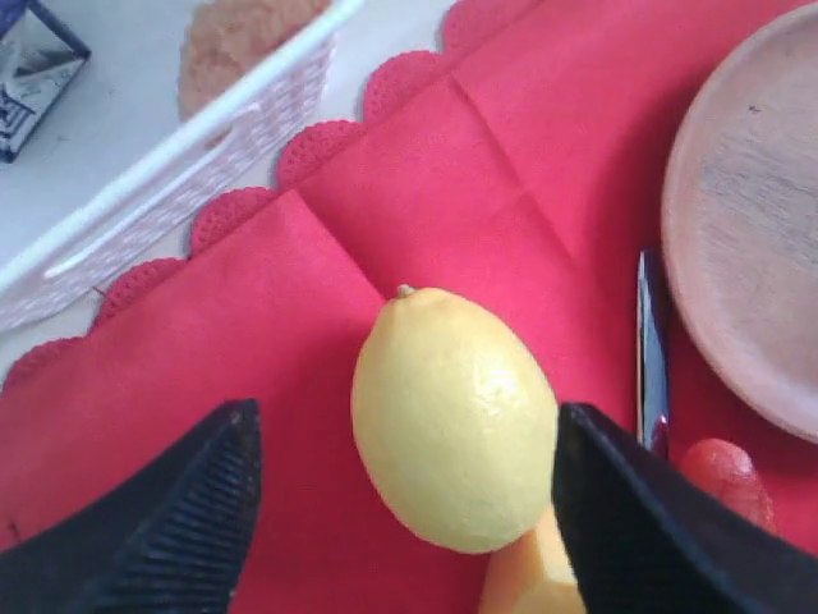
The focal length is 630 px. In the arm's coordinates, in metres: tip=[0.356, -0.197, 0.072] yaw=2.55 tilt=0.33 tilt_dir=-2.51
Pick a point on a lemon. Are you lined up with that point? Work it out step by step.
Lemon: at (455, 403)
Going straight down, the gripper lands at: (395, 397)
Offset right in the picture: about 0.014 m
Offset up in the picture: about 0.000 m
Picture right, in the arm's axes = (cos(yaw), sin(yaw)) = (cos(2.55), sin(2.55)) = (-0.830, 0.558)
Picture up, in the arm's axes = (-sin(yaw), cos(yaw)) = (-0.558, -0.830)
Move = offset right * picture right + offset up * picture up = 0.014 * (-0.830, 0.558) + 0.000 * (-0.558, -0.830) = (-0.012, 0.008) m
Goal = tip + move = (0.356, -0.197) + (-0.012, 0.008) = (0.344, -0.189) m
Length of the move = sqrt((-0.012)^2 + 0.008^2) = 0.014 m
Lined up (within 0.02 m)? 0.014 < 0.02, so yes
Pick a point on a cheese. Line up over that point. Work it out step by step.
Cheese: at (529, 576)
Going straight down, the gripper lands at: (395, 397)
Offset right in the picture: about 0.038 m
Offset up in the picture: about -0.051 m
Picture right, in the arm's axes = (cos(yaw), sin(yaw)) = (cos(2.55), sin(2.55)) = (-0.830, 0.558)
Picture up, in the arm's axes = (-sin(yaw), cos(yaw)) = (-0.558, -0.830)
Move = offset right * picture right + offset up * picture up = 0.038 * (-0.830, 0.558) + (-0.051) * (-0.558, -0.830) = (-0.003, 0.064) m
Goal = tip + move = (0.356, -0.197) + (-0.003, 0.064) = (0.353, -0.133) m
Length of the move = sqrt((-0.003)^2 + 0.064^2) = 0.064 m
Already lined up (within 0.02 m)? 0.064 >= 0.02, so no
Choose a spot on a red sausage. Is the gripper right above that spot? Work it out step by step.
Red sausage: at (717, 466)
Going straight down, the gripper lands at: (395, 397)
Offset right in the picture: about 0.099 m
Offset up in the picture: about -0.027 m
Picture right, in the arm's axes = (cos(yaw), sin(yaw)) = (cos(2.55), sin(2.55)) = (-0.830, 0.558)
Picture up, in the arm's axes = (-sin(yaw), cos(yaw)) = (-0.558, -0.830)
Move = offset right * picture right + offset up * picture up = 0.099 * (-0.830, 0.558) + (-0.027) * (-0.558, -0.830) = (-0.067, 0.078) m
Goal = tip + move = (0.356, -0.197) + (-0.067, 0.078) = (0.289, -0.119) m
Length of the move = sqrt((-0.067)^2 + 0.078^2) = 0.103 m
Lined up (within 0.02 m)? 0.103 >= 0.02, so no
